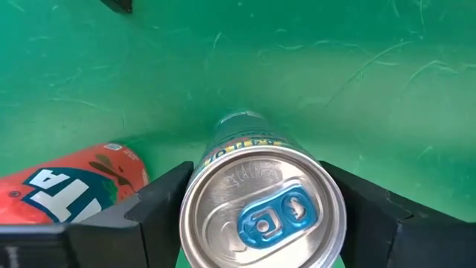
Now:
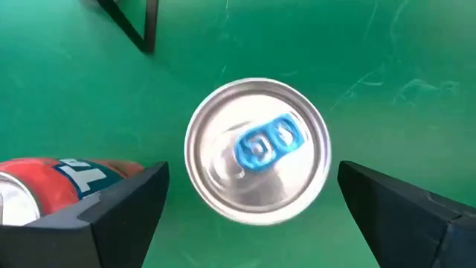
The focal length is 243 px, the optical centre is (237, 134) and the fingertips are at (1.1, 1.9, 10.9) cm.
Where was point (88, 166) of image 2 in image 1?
[67, 179]
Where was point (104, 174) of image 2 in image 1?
[86, 184]
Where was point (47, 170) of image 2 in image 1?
[18, 207]
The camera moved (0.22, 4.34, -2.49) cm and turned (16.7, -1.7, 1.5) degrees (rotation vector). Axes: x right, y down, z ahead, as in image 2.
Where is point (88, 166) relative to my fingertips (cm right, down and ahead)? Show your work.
In image 1: (67, 179)
Lens distortion: small
With the camera's turn undone = (67, 179) rotated by (-16.7, 1.7, -1.5) degrees = (63, 262)
Disparity in y = 262 - 166 = 96 px
Pixels from centre = 262 - 134 = 128 px
Depth = (focal length · move down - pixels from centre · move ahead) / disparity = (243 · 4.34 - 128 · (-2.49)) / 96 = (1054.62 - (-318.72)) / 96 = 1373.34 / 96 = 14.3 cm
Right of the camera = (x - centre x) · depth / focal length = (88 - 237) · 14.3 / 243 = -8.8 cm
Down from the camera = (y - centre y) · depth / focal length = (166 - 134) · 14.3 / 243 = 1.9 cm
From the fingertips = (right, down, depth) - fingertips = (-8.8, 1.9, 14.3) - (1.1, 1.9, 10.9) = (-9.9, 0.0, 3.4) cm
Between the fingers? no
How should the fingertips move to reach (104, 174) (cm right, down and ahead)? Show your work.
In image 1: (86, 184)
Lens distortion: small
With the camera's turn undone = (86, 184) rotated by (-16.7, 1.7, -1.5) degrees = (82, 268)
Disparity in y = 268 - 174 = 94 px
Pixels from centre = 268 - 134 = 134 px
Depth = (focal length · move down - pixels from centre · move ahead) / disparity = (243 · 4.34 - 134 · (-2.49)) / 94 = (1054.62 - (-333.66)) / 94 = 1388.28 / 94 = 14.8 cm
Right of the camera = (x - centre x) · depth / focal length = (104 - 237) · 14.8 / 243 = -8.1 cm
Down from the camera = (y - centre y) · depth / focal length = (174 - 134) · 14.8 / 243 = 2.4 cm
From the fingertips = (right, down, depth) - fingertips = (-8.1, 2.4, 14.8) - (1.1, 1.9, 10.9) = (-9.2, 0.5, 3.9) cm
Between the fingers? no
